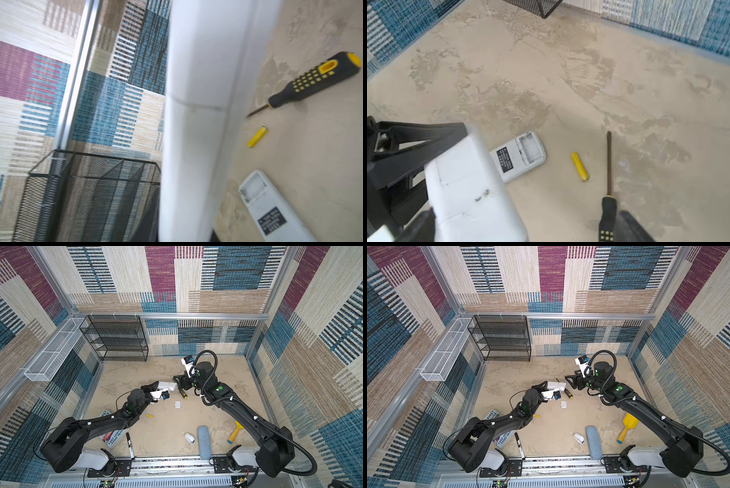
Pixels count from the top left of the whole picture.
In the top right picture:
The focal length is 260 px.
Operator: Which way should you move, and how far in each direction, so you point directly at the screwdriver at (x=606, y=236), in centimeters? No need to be exact.
Robot: right by 10 centimeters, then down by 20 centimeters
Operator: how far is the screwdriver at (x=606, y=236) in front of gripper along the direction its pointing
Answer in centimeters. No need to be exact.
Robot: 13 centimeters
